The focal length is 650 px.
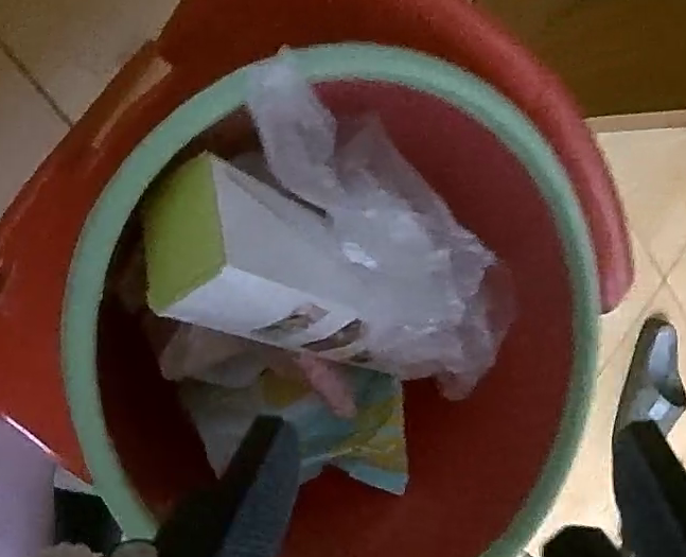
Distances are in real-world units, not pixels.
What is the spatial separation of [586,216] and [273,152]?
161 mm

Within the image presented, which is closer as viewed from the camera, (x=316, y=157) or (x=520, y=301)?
(x=316, y=157)

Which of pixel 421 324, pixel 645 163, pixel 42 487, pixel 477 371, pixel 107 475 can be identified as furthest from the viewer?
pixel 645 163

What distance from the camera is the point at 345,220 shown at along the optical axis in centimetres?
26.3

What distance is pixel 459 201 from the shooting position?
32.5 cm

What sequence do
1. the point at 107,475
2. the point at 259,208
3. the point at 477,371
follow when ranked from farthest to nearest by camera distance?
the point at 477,371 > the point at 259,208 > the point at 107,475

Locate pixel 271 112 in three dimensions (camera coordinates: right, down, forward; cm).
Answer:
(-2.7, -6.0, 23.4)

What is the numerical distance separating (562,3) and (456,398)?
478 millimetres

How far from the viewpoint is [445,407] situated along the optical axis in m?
0.373

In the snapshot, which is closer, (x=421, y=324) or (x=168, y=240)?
(x=168, y=240)

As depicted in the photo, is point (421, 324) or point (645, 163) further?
point (645, 163)

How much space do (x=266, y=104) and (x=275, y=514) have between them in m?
0.161

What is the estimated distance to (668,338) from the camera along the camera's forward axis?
1001 millimetres

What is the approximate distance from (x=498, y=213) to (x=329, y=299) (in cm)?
10.5

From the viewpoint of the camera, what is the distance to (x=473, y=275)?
282mm

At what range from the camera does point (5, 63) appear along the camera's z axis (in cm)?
60.2

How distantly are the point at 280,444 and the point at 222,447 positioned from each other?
259 millimetres

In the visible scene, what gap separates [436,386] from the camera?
0.385m

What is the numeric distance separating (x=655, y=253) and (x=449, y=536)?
850 millimetres

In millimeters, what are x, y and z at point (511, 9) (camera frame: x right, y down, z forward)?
(194, -324, 714)

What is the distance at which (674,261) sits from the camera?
1.015m

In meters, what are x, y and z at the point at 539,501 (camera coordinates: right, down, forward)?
(0.093, 0.110, 0.295)

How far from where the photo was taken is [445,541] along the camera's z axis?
305 millimetres
